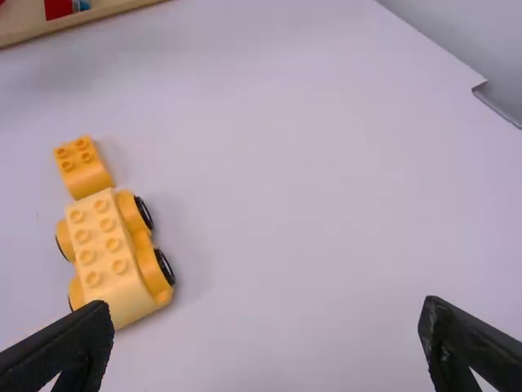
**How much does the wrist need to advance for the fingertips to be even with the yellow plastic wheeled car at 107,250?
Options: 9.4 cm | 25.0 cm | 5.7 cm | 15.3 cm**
9.4 cm

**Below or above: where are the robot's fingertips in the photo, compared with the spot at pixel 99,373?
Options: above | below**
above

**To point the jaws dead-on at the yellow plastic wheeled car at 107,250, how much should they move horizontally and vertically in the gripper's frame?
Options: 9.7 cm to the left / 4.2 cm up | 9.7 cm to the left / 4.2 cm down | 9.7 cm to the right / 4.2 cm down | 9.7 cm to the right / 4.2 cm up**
9.7 cm to the left / 4.2 cm down

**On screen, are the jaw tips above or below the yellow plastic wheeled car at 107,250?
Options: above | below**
below

